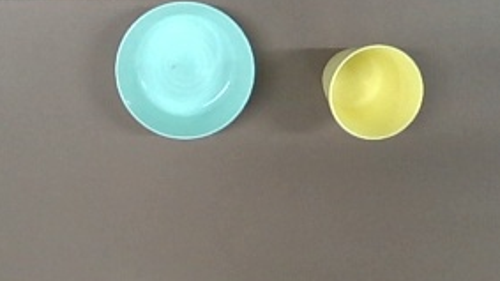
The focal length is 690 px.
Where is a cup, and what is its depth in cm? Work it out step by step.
Pixel: (373, 82)
Endpoints: (365, 45), (384, 139)
Size in pixels = sqrt((384 - 365)^2 + (139 - 45)^2) = 96 px
Real size: about 8.6 cm
Depth = focal length * real size / size in pixels = 690 * 8.6 / 96 = 61.8 cm
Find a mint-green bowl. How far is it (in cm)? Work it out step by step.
Pixel: (184, 59)
Endpoints: (115, 70), (253, 70)
Size in pixels = 253 - 115 = 138 px
Real size: about 12.1 cm
Depth = focal length * real size / size in pixels = 690 * 12.1 / 138 = 60.5 cm
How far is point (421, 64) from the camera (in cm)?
62.9
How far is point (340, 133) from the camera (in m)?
0.638
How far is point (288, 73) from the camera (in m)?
0.631
